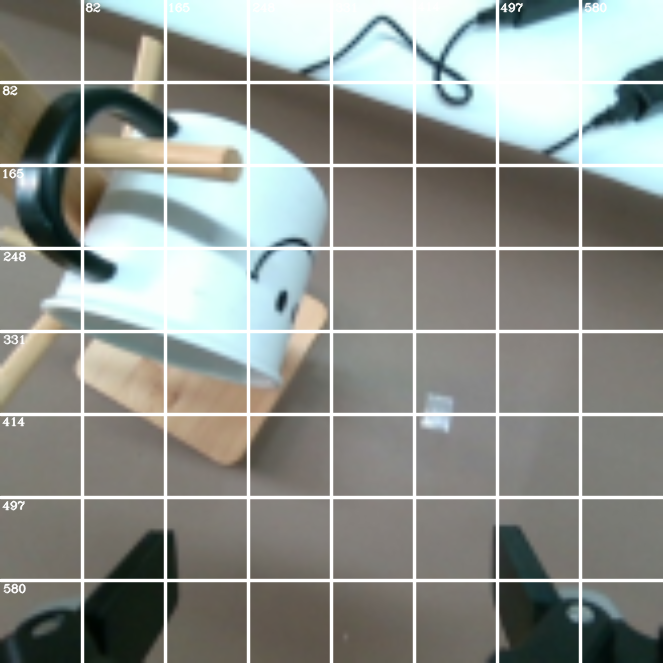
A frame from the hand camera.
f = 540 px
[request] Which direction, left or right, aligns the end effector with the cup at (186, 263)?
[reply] left
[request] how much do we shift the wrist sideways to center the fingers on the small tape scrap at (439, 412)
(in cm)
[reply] 6.8 centimetres right
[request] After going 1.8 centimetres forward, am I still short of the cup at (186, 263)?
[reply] yes
